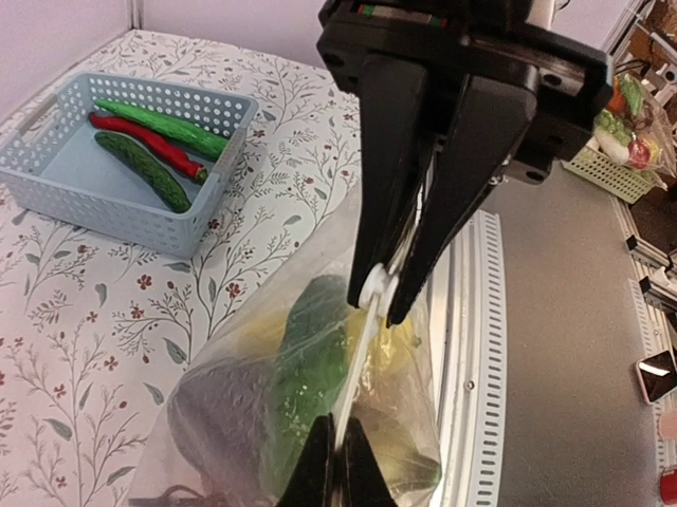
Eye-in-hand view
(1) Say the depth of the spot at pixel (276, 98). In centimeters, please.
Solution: 57.2 centimeters
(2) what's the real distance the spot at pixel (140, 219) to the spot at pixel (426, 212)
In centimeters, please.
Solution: 30.1 centimeters
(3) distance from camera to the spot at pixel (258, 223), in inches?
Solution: 16.4 inches
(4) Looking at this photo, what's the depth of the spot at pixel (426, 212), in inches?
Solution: 3.9 inches
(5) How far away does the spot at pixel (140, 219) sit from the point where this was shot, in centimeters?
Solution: 31.2 centimeters
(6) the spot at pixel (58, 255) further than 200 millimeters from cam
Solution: Yes
